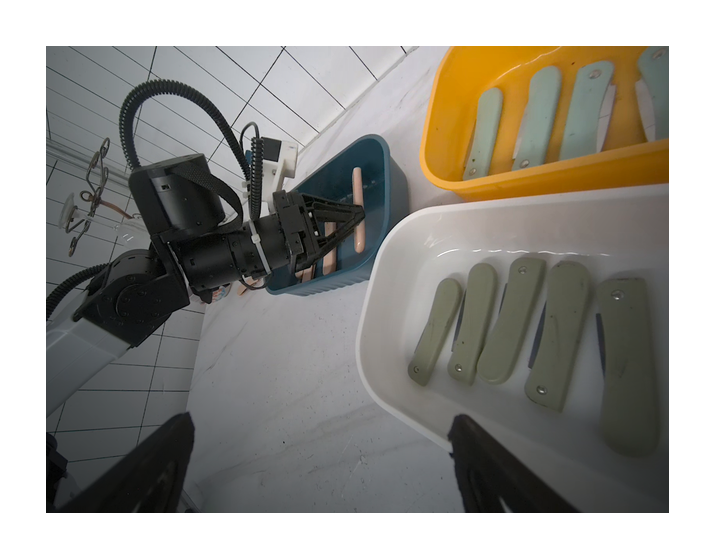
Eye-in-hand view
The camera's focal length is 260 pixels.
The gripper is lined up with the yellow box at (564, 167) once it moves 15.1 cm right and 7.4 cm up.
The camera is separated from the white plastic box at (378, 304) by 26.0 cm.
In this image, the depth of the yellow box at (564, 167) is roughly 16.2 cm.
